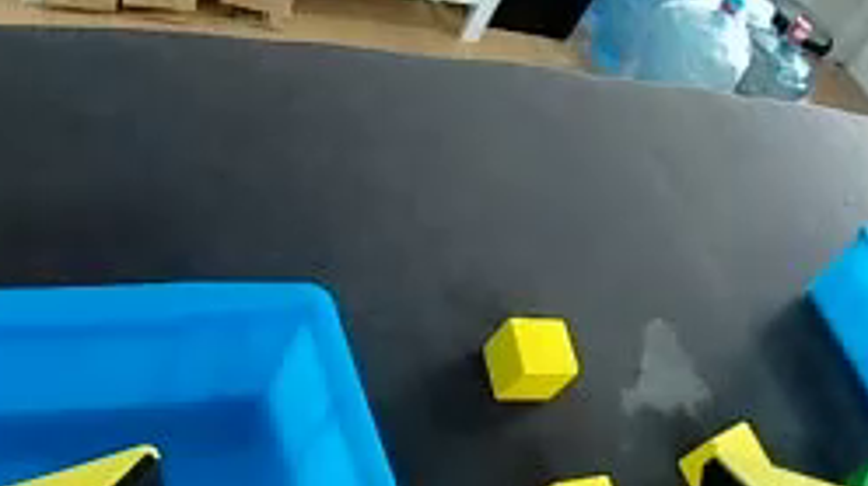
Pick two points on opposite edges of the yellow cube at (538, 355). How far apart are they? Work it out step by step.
Actual span ≈ 4.1 cm
Edge pixels: (487, 369), (572, 347)
Span in pixels = √((572 - 487)² + (369 - 347)²) = 88 px
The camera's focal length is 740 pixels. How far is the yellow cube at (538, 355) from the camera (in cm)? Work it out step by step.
Depth = focal length · actual span / span in pixels = 740 · 4.1 / 88 = 34.5 cm
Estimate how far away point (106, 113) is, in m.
0.357
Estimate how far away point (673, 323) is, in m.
0.422
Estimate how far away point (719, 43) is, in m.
1.682
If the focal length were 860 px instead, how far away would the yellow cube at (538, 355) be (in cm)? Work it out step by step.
Depth = focal length · actual span / span in pixels = 860 · 4.1 / 88 = 40.1 cm
